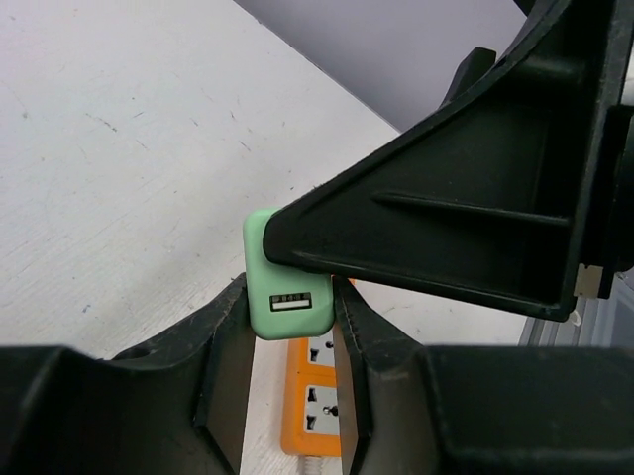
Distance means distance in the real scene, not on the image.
* **d(the spot at (39, 78), the spot at (498, 253)):** 44.5 cm
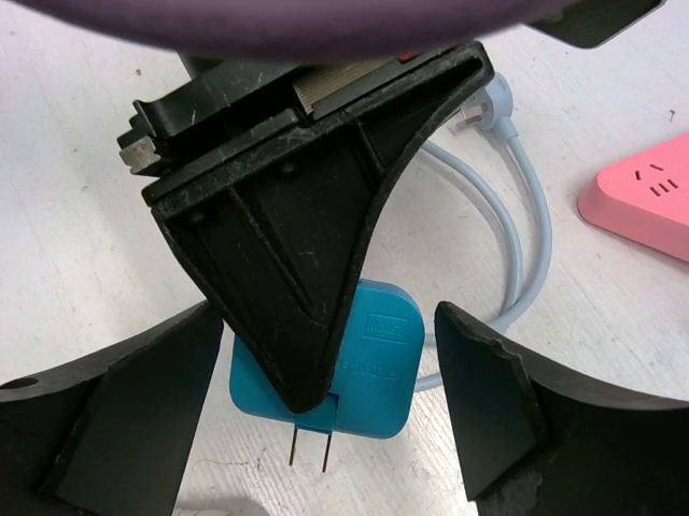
* **d(the spot at (657, 247), the spot at (656, 191)):** 3.8 cm
